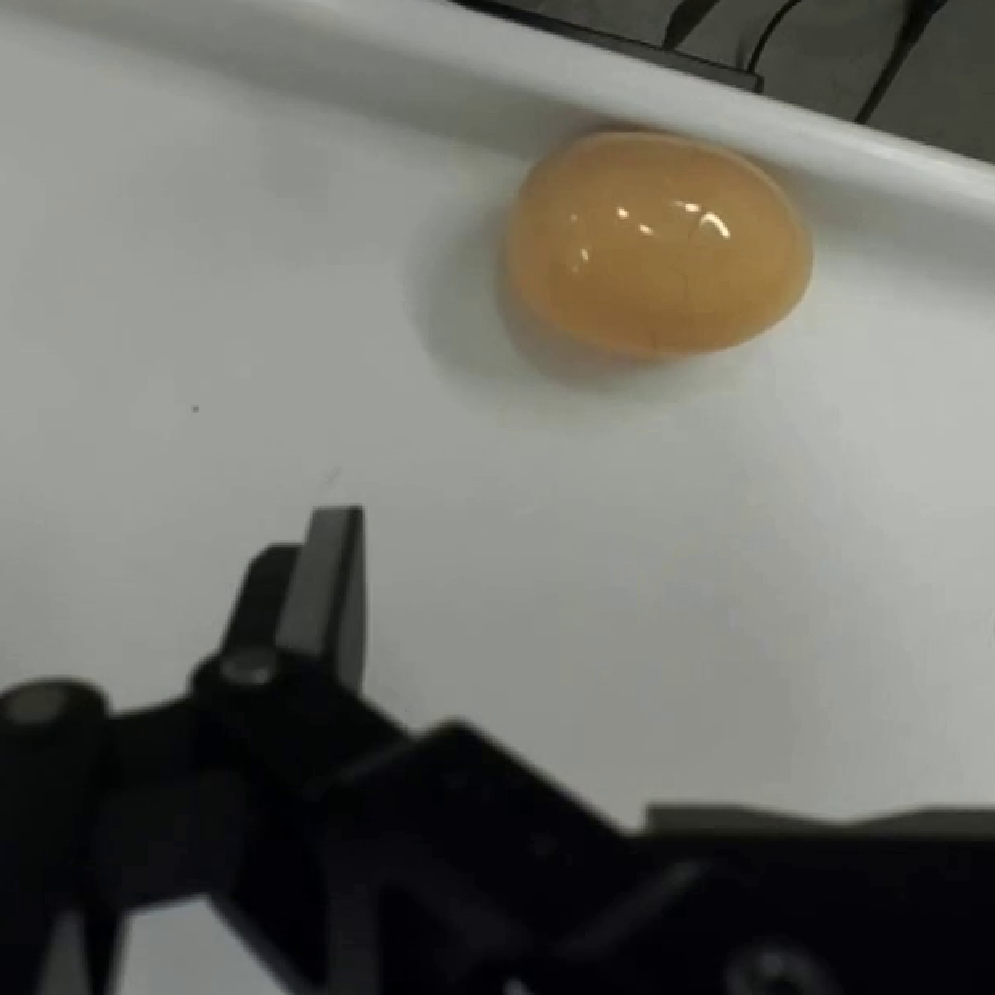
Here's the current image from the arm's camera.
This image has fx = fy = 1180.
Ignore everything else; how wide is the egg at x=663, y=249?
6.6 centimetres.

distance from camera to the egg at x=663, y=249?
24.3 centimetres.

